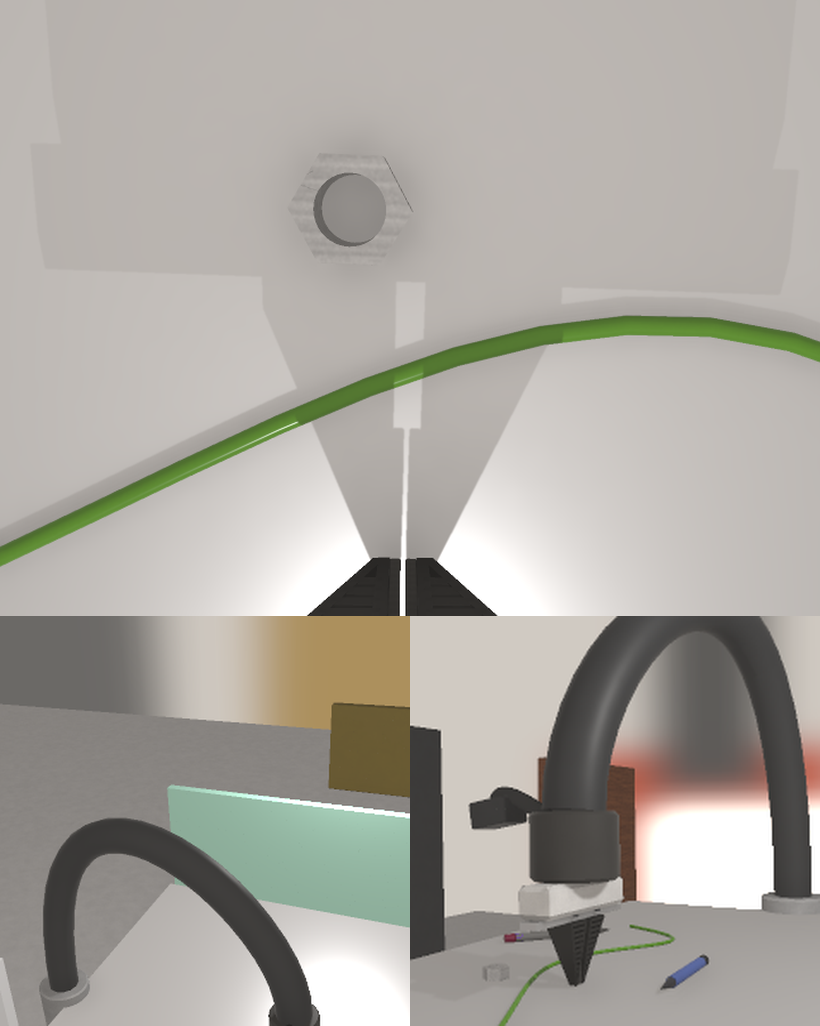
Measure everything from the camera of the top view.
Give me the depth of the nut near <313, 215>. Reply in plain English.
115 millimetres.
Tell me the distance between the camera and the spot at <568, 165>. Reply in plain English.
Approximately 123 millimetres.
Report the depth value at the spot at <407, 161>. Reply in plain English.
It's roughly 123 millimetres from the lens.
Distance, the nut near <313, 215> to the spot at <71, 399>? Reply in plain English.
About 65 millimetres.
Tell me the distance between the camera and the spot at <553, 281>. Reply in plain English.
Its depth is about 126 millimetres.
From this vantage point, how far off is the spot at <71, 399>? Reply in plain English.
It's 132 millimetres away.
Quick one: depth of the spot at <566, 434>? Reply in plain English.
That's 132 millimetres.
From the camera, how far is the spot at <1, 478>? Reply in plain English.
Maybe 135 millimetres.
